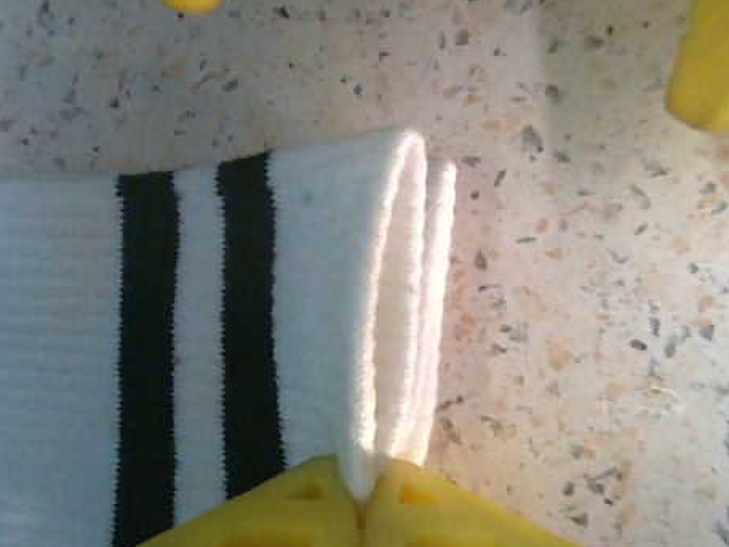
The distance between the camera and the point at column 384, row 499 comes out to 77 millimetres.
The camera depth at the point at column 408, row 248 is 89 millimetres.
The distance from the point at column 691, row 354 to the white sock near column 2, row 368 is 115 millimetres.
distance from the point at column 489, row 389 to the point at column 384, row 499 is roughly 29 millimetres
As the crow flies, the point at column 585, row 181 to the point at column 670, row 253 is 16 millimetres.
